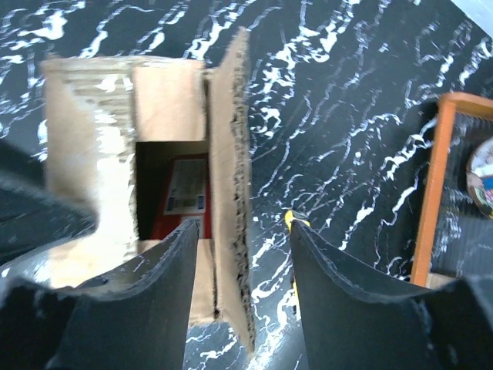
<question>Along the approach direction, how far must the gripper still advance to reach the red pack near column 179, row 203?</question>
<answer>8.7 centimetres along the approach axis.</answer>
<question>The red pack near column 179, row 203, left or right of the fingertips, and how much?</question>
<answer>Estimate: 6.3 centimetres to the left.</answer>
